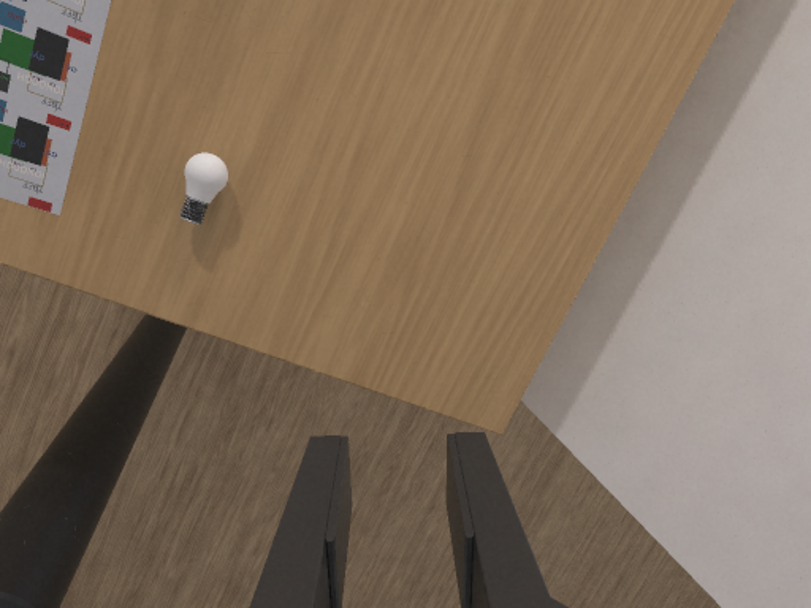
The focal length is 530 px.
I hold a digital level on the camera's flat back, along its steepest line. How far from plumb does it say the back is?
about 69 degrees
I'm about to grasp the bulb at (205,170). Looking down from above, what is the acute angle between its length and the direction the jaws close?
about 65 degrees
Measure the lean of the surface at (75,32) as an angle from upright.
about 90 degrees
